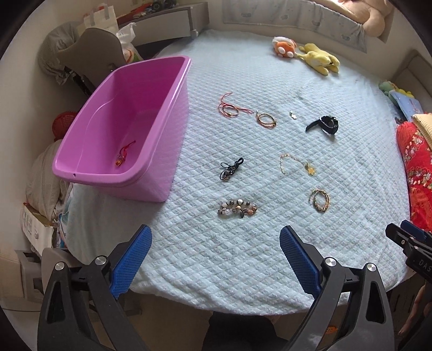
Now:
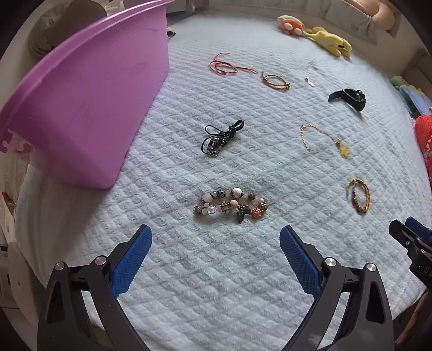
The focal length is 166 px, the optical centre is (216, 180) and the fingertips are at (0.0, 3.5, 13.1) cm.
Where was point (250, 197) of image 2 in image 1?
[247, 204]
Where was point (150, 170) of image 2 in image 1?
[190, 190]
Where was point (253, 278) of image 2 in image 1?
[250, 247]
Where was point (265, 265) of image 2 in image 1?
[256, 239]
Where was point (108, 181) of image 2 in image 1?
[164, 197]
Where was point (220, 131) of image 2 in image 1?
[229, 165]
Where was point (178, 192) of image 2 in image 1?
[208, 202]
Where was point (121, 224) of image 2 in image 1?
[176, 222]
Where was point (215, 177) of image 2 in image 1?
[228, 193]
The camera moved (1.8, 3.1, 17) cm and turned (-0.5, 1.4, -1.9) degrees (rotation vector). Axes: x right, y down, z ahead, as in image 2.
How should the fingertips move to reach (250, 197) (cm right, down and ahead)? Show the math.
Match in image 1: (247, 204)
Lens distortion: small
Corrected for the turn = (247, 204) rotated by (0.5, -1.4, 1.9) degrees = (242, 203)
Shift in x = 242 − 250 = -8 px, too small to triangulate
Depth ≈ 19.2 cm
Right of the camera = (x − centre x) × depth / focal length = (250 − 216) × 19.2 / 166 = 3.9 cm
Down from the camera = (y − centre y) × depth / focal length = (197 − 180) × 19.2 / 166 = 2.0 cm
Offset = (right, down, depth) − fingertips = (3.9, 2.0, 19.2) − (0.0, 3.5, 13.1) = (3.9, -1.5, 6.1) cm
Between the fingers? no
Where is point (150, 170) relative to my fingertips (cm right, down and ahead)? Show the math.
Match in image 1: (190, 190)
Lens distortion: too large to triangulate
Depth ≈ 20.8 cm
Right of the camera ≈ -8.8 cm
Down from the camera ≈ -1.4 cm
Offset = (right, down, depth) − fingertips = (-8.8, -1.4, 20.8) − (0.0, 3.5, 13.1) = (-8.8, -4.9, 7.7) cm
Between the fingers? no
